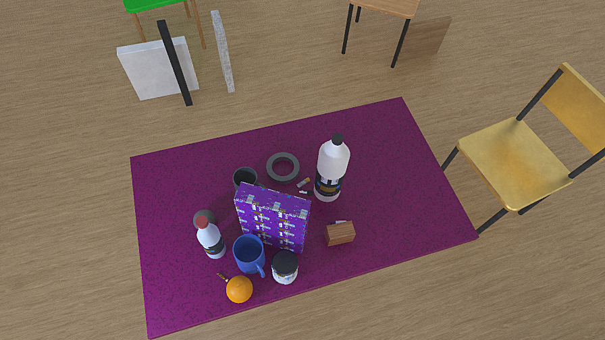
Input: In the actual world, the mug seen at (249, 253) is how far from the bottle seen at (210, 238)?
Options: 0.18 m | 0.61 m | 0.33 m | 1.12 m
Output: 0.18 m
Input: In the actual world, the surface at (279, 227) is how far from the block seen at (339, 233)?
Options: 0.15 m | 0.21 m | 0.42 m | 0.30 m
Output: 0.21 m
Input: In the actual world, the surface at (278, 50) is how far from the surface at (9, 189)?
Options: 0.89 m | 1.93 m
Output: 1.93 m
